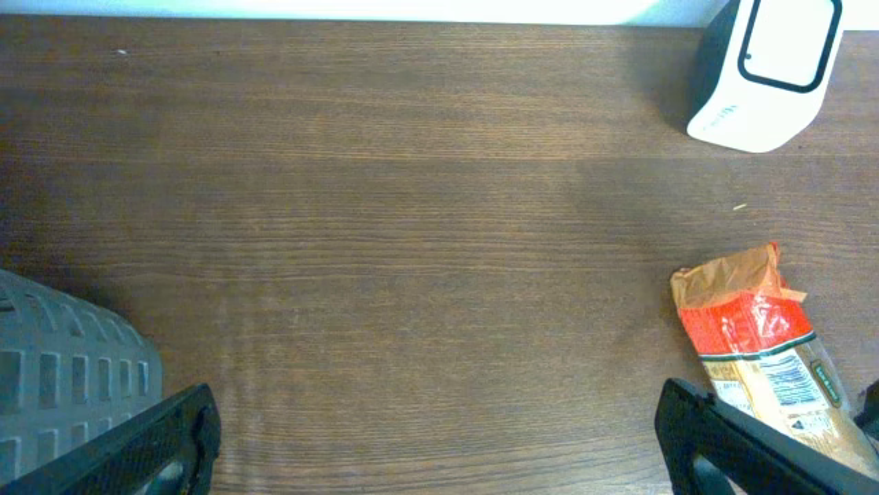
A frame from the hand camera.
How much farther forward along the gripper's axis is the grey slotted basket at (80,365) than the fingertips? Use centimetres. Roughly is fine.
11 centimetres along the approach axis.
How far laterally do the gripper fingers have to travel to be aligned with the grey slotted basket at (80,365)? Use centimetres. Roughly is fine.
19 centimetres left.
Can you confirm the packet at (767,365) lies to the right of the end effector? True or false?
True.
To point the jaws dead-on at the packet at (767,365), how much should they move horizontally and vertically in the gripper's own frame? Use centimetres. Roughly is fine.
Move the gripper 22 centimetres right and 13 centimetres down.
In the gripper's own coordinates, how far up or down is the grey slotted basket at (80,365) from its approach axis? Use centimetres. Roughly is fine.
Shift 8 centimetres down.
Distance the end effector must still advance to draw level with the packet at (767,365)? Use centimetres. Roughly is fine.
17 centimetres ahead.
